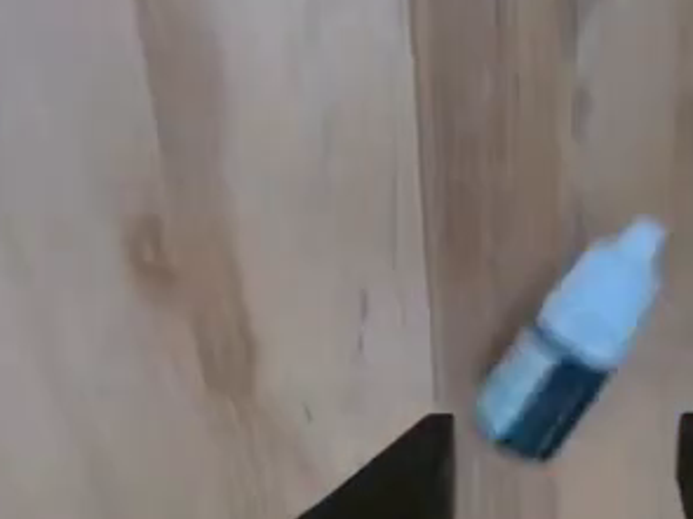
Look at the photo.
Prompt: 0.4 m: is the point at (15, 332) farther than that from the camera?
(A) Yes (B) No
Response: (B)

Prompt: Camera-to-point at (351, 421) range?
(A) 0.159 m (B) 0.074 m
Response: (A)

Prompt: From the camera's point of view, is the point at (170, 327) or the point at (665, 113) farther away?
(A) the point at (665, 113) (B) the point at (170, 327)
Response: (B)

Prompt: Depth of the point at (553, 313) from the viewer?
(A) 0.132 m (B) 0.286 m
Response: (A)

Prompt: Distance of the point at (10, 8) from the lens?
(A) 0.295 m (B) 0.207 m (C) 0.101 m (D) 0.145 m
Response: (D)

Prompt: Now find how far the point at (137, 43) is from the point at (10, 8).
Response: 0.022 m.

